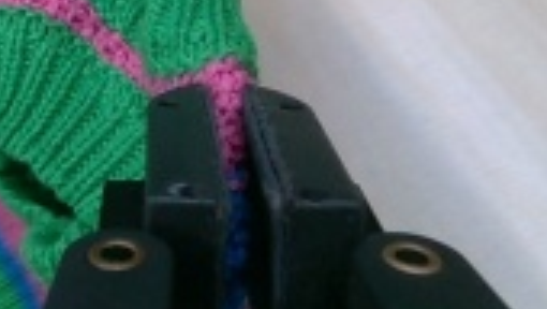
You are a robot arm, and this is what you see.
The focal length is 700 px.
**Question:** Work out how far point x=316, y=284 is from the camera's viewpoint. A rough figure will do.
**Answer:** around 3 inches

**Question:** Point x=400, y=210 further away than point x=133, y=197?
**Answer:** yep

**Question:** Compare point x=262, y=284 with point x=400, y=27: which one is closer to the camera?
**Answer:** point x=262, y=284

**Question:** Tell me the distance between point x=320, y=17 and point x=316, y=284. A rough figure will do.
**Answer:** around 8 inches

**Question:** Along the viewing direction, how far away is point x=320, y=17? A rough figure will do.
**Answer:** around 11 inches

**Question:** So how far away from us is point x=107, y=259 in this picture? A rough figure will do.
**Answer:** around 3 inches

**Question:** What's the length of the vector from point x=400, y=210 to point x=262, y=284? A rough figure will do.
**Answer:** around 6 inches

**Question:** Taking depth into account, what's the distance between point x=107, y=259 and point x=400, y=27? A rough figure will do.
**Answer:** around 9 inches

